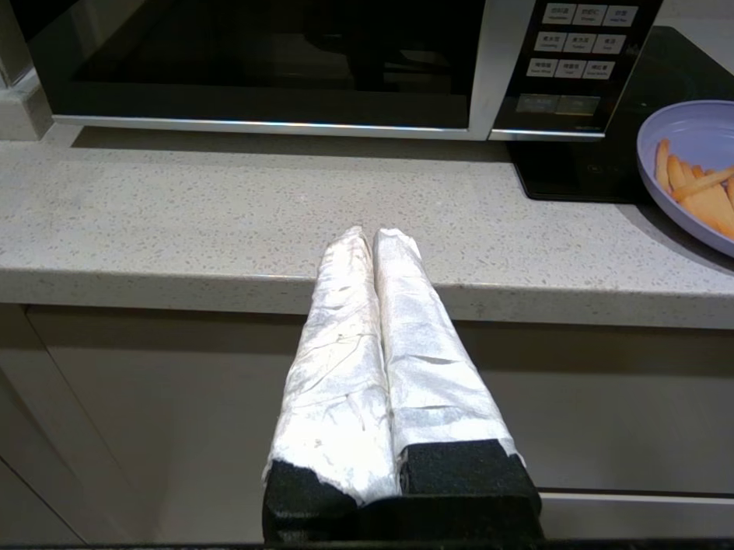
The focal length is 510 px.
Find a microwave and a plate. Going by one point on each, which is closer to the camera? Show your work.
Microwave: at (453, 65), depth ≈ 40.0 cm
Plate: at (722, 133), depth ≈ 46.4 cm
Comparison: 40.0 < 46.4
Closer: microwave
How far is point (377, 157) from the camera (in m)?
0.461
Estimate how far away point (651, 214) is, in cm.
41.3
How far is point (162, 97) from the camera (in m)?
0.427
